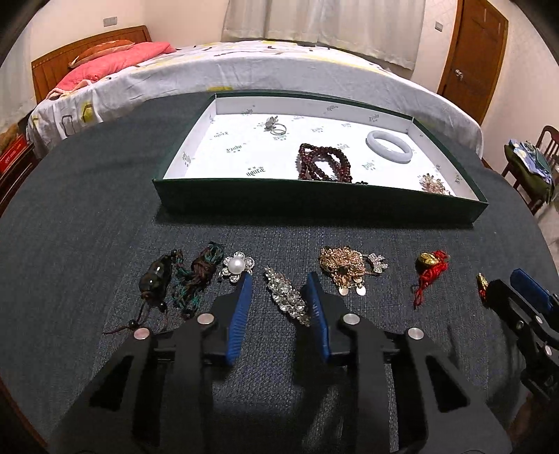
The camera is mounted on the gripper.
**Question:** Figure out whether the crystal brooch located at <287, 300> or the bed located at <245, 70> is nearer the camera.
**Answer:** the crystal brooch

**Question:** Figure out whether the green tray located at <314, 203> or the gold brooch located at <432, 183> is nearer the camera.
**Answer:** the green tray

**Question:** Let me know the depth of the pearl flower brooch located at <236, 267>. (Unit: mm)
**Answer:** 128 millimetres

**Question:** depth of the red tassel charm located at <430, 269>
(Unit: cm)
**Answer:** 13 centimetres

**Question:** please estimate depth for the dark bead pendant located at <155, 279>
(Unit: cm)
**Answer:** 11 centimetres

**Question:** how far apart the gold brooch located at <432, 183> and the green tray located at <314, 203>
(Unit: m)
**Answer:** 0.16 metres

